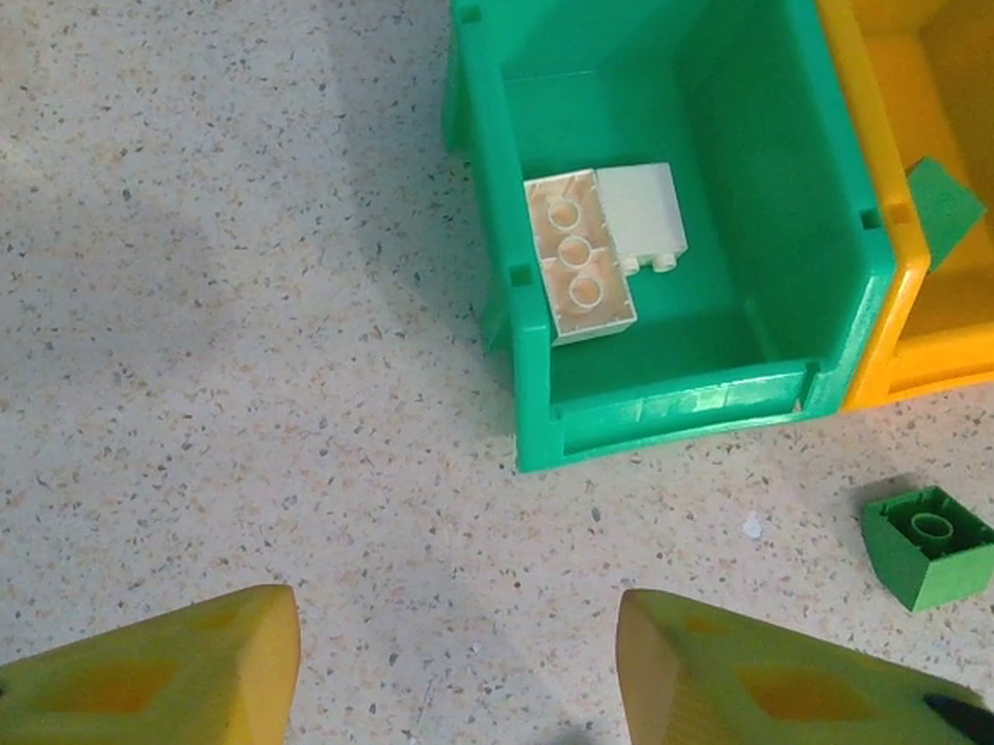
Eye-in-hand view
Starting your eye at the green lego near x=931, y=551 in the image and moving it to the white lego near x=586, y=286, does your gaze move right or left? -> left
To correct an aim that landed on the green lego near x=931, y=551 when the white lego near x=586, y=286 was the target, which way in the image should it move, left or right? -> left
